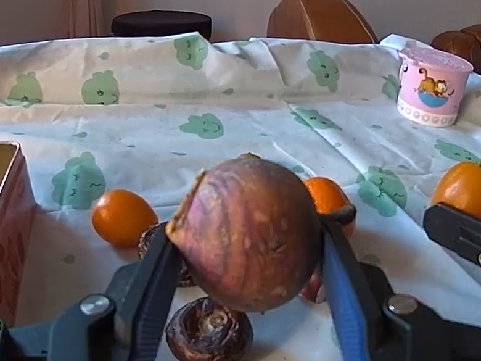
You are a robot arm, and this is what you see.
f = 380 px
Would choosing the brown fruit at 210,337 be an error if the request was for whichever of the brown fruit at 210,337 and the pink mug is further left in the image?
A. yes
B. no
B. no
If you stood in front of the camera, facing it, which way, right or left, would you turn your head to look straight at the pink mug?
A. left
B. right
A. left
